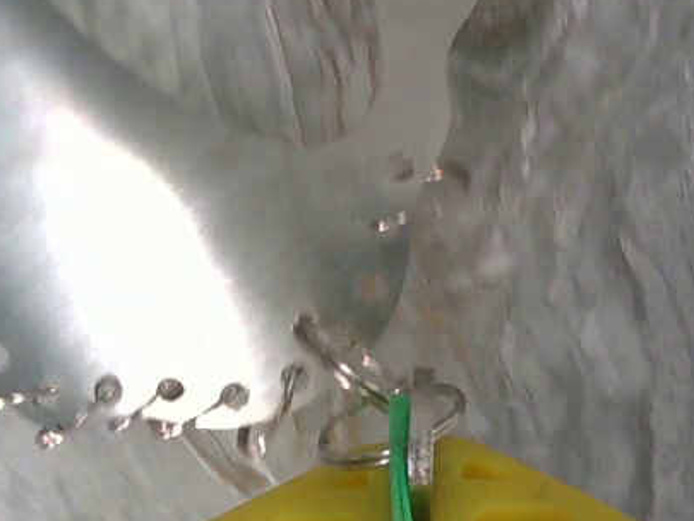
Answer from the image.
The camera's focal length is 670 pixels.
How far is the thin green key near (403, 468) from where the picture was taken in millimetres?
78 millimetres
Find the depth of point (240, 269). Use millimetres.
137 millimetres
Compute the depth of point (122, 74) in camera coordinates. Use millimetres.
136 millimetres
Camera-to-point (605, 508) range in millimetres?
70 millimetres
